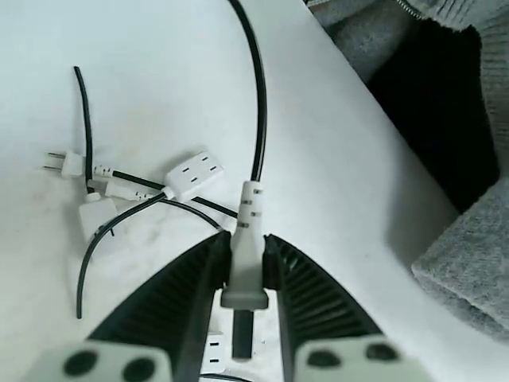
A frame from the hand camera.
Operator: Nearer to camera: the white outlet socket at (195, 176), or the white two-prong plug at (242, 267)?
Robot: the white two-prong plug
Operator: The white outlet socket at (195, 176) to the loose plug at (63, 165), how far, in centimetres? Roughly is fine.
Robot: 11 centimetres
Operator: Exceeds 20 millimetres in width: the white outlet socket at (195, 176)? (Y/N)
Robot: Y
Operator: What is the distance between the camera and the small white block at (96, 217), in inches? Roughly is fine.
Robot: 12 inches
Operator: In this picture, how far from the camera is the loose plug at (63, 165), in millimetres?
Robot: 305 millimetres
